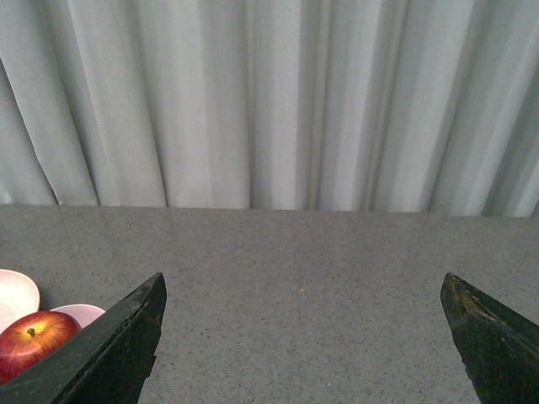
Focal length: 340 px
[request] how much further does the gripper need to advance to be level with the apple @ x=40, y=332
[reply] Roughly 5.7 inches.
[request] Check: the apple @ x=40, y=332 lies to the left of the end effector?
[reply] yes
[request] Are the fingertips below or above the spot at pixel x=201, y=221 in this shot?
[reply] Below.
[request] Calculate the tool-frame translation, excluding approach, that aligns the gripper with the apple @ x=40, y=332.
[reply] Left by 9.3 inches, down by 8.0 inches.
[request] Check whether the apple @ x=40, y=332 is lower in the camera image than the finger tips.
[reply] Yes.
